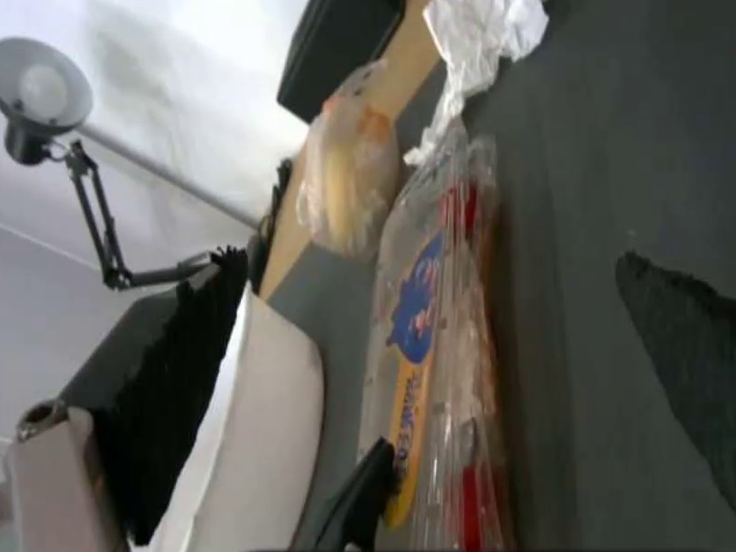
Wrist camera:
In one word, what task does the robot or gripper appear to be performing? Grasping
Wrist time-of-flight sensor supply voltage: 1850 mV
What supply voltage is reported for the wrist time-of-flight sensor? 1850 mV
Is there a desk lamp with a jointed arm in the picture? Yes, a lamp with a jointed arm is visible.
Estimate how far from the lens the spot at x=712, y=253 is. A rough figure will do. I'd say 15cm.
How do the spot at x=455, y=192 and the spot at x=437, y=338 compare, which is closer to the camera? The spot at x=437, y=338 is nearer.
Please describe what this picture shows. The picture shows a tilted view of a dark surface holding a clear plastic package with a blue and yellow label, a tied plastic bag, a crumpled white tissue and a white container, with a lamp in the background.
